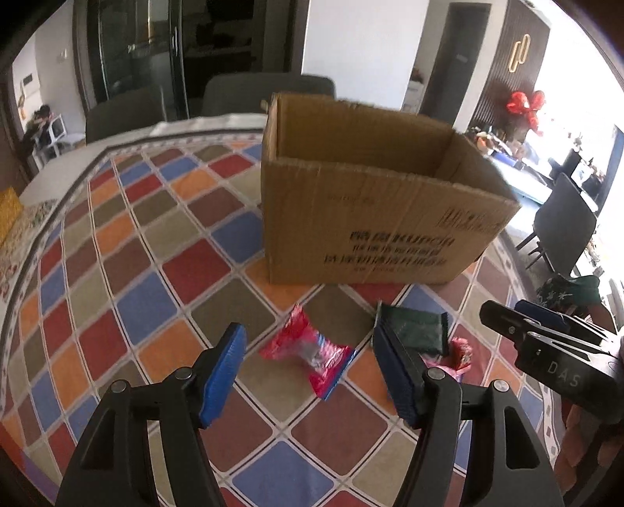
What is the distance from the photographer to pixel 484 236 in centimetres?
18.6

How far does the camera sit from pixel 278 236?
7.19 inches

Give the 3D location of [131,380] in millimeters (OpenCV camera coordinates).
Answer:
(-178, 115, 171)

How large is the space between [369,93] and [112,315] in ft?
4.74

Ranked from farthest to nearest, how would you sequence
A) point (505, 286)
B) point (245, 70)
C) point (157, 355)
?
1. point (245, 70)
2. point (505, 286)
3. point (157, 355)

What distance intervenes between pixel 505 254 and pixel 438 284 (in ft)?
0.66

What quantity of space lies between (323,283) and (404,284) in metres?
0.10

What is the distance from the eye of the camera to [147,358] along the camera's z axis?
0.19 meters

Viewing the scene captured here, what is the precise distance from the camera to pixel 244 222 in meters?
0.30

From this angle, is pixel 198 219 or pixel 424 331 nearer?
pixel 424 331

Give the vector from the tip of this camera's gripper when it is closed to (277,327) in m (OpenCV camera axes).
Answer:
(-0.030, 0.025, 0.096)

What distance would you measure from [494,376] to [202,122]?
30.12 inches

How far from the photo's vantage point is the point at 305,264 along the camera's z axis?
217mm

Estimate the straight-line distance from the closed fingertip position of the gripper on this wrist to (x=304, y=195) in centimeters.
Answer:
8.1

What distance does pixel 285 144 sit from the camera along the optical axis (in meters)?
0.26

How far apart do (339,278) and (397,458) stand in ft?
0.64

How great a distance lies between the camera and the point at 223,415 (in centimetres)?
17.2

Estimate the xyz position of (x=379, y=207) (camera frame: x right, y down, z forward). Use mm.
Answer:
(49, -40, 159)

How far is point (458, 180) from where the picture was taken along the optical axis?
0.808ft

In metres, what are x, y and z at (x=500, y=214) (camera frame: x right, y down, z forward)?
(0.170, -0.045, 0.159)

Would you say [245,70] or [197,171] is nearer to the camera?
[197,171]

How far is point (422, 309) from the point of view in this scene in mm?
252

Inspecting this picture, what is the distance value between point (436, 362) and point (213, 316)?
23.7 centimetres

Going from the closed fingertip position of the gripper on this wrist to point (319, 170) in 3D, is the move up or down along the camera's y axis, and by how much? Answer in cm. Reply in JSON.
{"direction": "up", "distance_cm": 9.0}

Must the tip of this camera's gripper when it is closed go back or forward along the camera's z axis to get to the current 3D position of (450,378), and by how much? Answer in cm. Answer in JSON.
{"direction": "back", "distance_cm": 6.3}

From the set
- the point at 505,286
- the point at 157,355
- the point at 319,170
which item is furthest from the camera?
the point at 505,286

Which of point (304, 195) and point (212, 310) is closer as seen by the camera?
point (304, 195)
